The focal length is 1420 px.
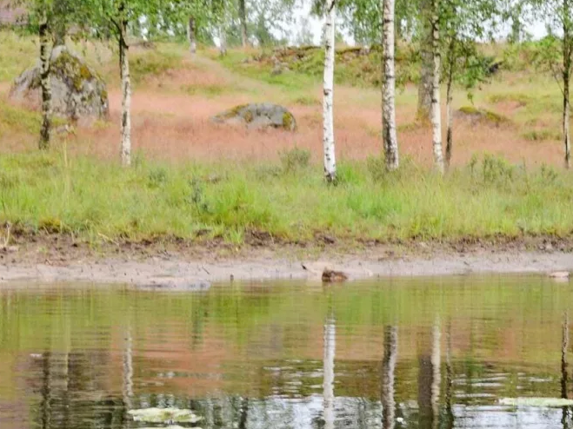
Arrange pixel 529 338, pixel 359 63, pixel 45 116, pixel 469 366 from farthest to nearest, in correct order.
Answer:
pixel 359 63 → pixel 45 116 → pixel 529 338 → pixel 469 366

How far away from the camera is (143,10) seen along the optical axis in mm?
30391

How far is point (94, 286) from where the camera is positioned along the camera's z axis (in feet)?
54.8

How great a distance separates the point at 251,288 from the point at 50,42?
1100 inches

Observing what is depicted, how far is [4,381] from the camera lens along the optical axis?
837 cm

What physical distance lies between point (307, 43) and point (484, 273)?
5430 cm

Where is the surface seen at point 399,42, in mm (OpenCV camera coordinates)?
(4076, -6162, 51408)

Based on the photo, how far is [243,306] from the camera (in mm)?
14184

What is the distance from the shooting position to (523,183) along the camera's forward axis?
27538mm

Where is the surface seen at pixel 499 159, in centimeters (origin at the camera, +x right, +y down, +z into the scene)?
(463, -120, 3079)

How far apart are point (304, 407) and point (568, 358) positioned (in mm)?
3005

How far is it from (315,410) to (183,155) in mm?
26330

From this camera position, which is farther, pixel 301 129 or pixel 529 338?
pixel 301 129

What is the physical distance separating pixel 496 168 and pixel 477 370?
66.3 ft

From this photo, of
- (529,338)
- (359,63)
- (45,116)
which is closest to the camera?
(529,338)

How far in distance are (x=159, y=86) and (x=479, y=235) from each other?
3492cm

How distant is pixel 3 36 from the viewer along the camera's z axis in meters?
60.9

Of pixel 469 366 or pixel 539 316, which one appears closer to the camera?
pixel 469 366

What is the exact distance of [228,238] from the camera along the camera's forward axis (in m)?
20.3

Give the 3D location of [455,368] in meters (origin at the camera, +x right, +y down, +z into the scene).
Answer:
(1.12, 1.02, 9.30)

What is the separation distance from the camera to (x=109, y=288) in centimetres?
1631

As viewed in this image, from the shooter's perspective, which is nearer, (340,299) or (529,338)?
(529,338)

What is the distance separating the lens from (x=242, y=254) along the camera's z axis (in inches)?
782
